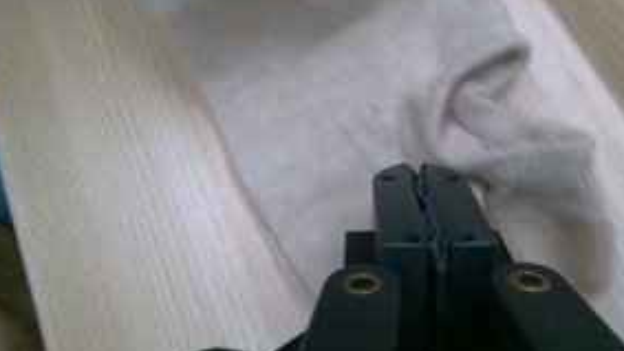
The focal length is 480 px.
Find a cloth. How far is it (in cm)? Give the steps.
Pixel: (353, 49)
Opposite edges: (234, 158), (506, 11)
Span in the image = sqrt((506 - 234)^2 + (158 - 11)^2) = 309 px
Physical span ≈ 9.0 cm
Depth = focal length * physical span / span in the image = 480 * 9.0 / 309 = 14.0 cm
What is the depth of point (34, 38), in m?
0.153
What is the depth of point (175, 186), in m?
0.136
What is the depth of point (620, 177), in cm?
12.9
